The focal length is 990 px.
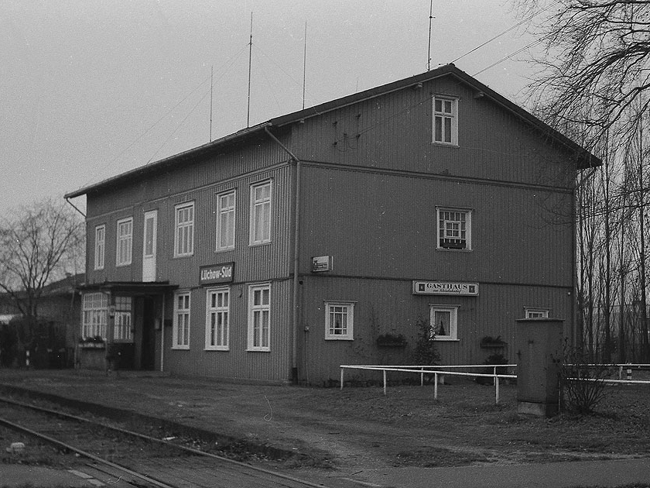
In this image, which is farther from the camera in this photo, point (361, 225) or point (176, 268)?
point (176, 268)

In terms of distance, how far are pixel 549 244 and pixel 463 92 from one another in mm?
5723

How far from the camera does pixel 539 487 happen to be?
10506mm

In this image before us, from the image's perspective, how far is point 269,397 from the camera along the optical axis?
2363cm

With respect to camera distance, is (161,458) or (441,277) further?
(441,277)

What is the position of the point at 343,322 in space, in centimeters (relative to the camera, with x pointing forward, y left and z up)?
(2837, -52, -226)

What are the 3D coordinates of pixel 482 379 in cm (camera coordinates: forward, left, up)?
(2812, -448, -384)

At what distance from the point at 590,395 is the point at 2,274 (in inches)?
1902

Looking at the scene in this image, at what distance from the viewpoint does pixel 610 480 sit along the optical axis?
35.5ft

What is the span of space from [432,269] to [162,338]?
11257 millimetres

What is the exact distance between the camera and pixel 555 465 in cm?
1211

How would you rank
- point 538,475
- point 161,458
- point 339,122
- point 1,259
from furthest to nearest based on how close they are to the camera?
point 1,259 > point 339,122 > point 161,458 > point 538,475

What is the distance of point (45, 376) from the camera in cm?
3466

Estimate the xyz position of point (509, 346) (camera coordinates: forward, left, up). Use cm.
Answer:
(3064, -571, -317)

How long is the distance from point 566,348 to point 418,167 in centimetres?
1282

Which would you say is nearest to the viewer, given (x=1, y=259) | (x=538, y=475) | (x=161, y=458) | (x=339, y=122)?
(x=538, y=475)

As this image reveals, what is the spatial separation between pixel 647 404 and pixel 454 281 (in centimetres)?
1140

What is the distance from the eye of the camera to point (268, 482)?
36.4 ft

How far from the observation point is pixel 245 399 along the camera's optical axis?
23291 millimetres

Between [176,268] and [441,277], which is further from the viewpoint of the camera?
[176,268]

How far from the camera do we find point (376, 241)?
2896 cm

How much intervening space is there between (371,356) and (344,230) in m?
3.72

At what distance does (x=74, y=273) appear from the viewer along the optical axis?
6178 cm
